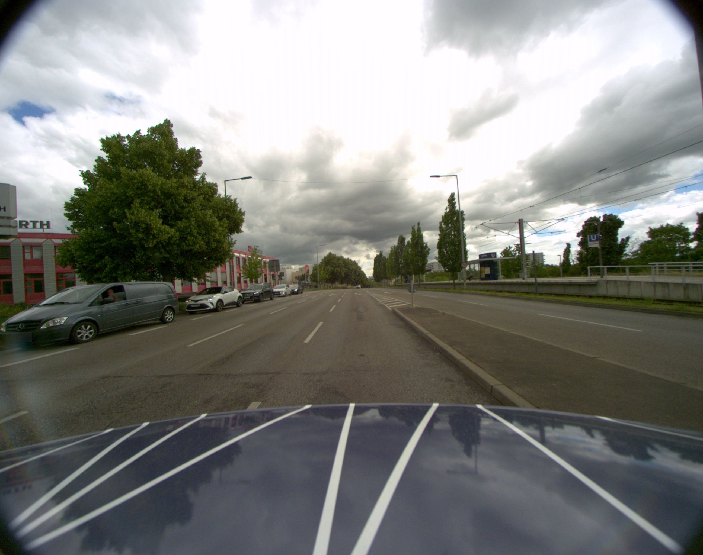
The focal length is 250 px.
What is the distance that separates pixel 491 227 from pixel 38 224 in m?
47.0

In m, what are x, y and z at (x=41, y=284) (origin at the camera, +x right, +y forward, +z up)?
(-32.88, 26.05, -0.42)

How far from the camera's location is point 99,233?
12930 millimetres

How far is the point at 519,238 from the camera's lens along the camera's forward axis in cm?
2578

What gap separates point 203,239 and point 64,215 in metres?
8.37

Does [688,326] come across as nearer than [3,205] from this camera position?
Yes

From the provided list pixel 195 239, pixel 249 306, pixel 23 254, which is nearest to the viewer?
pixel 195 239

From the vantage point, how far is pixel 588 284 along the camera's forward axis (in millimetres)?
16848

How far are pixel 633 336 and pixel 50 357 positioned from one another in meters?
14.9

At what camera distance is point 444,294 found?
71.2 ft

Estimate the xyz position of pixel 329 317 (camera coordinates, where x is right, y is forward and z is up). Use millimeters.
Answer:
(-1068, 11047, -1663)

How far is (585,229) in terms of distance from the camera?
4163cm

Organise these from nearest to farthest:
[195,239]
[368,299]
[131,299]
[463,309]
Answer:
[131,299] → [463,309] → [195,239] → [368,299]

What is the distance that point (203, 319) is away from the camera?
12.2 m

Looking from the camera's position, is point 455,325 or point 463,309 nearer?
point 455,325

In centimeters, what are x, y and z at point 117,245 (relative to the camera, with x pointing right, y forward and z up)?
(-1205, 1265, 179)

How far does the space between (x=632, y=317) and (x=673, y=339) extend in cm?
336

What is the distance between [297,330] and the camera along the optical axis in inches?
331

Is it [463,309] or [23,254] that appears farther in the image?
[23,254]

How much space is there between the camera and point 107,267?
41.8 feet

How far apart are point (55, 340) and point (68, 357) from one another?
44.9 inches

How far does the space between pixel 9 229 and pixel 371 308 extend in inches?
933

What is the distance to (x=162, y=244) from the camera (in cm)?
1316
